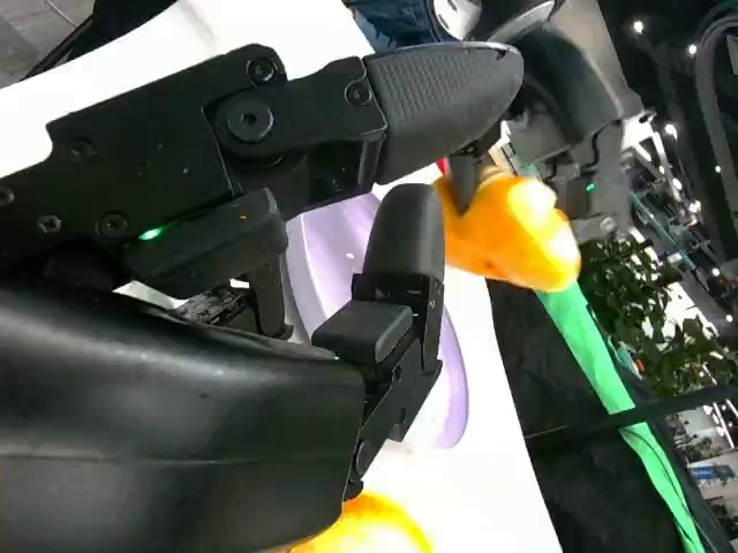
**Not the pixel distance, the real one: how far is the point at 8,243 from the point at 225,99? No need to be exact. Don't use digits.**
thirty-eight millimetres

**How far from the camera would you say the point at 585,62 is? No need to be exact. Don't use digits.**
two hundred nineteen millimetres

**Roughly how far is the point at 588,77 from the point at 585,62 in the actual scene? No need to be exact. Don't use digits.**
eight millimetres

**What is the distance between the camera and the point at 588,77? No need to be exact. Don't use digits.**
two hundred eighteen millimetres

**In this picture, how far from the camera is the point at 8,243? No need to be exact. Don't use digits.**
sixty-four millimetres

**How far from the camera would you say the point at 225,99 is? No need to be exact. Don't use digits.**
seventy-two millimetres

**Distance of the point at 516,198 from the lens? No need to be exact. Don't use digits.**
two hundred twenty-seven millimetres

